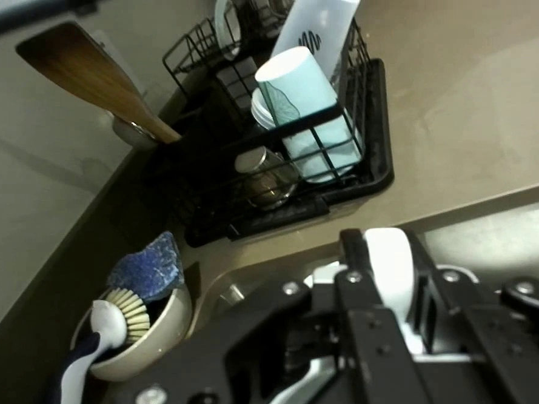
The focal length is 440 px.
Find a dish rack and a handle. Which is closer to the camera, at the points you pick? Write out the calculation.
Dish rack: pixel (384, 152), depth ~ 54.1 cm
Handle: pixel (393, 272), depth ~ 14.3 cm
Depths: 14.3 < 54.1
Closer to the camera: handle
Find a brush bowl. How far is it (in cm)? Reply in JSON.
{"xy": [151, 338], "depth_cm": 42.9}
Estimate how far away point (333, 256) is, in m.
0.48
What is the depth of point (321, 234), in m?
0.49
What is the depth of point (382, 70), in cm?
74.0
